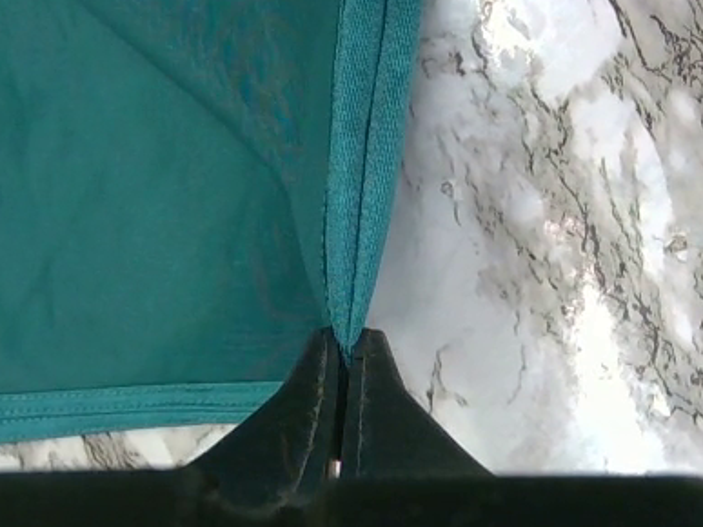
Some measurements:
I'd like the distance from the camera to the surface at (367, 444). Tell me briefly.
Roughly 8.7 cm from the viewpoint.
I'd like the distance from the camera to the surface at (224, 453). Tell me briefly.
Roughly 8.6 cm from the viewpoint.
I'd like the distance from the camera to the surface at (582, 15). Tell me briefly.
Roughly 20.2 cm from the viewpoint.
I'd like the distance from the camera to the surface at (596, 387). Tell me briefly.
Roughly 21.8 cm from the viewpoint.
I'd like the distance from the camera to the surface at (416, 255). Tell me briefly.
Roughly 22.0 cm from the viewpoint.
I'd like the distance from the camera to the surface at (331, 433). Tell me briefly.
Roughly 9.4 cm from the viewpoint.
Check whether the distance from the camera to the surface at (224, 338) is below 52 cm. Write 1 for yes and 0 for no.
1
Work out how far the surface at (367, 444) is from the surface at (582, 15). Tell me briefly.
Estimated: 16.2 cm.
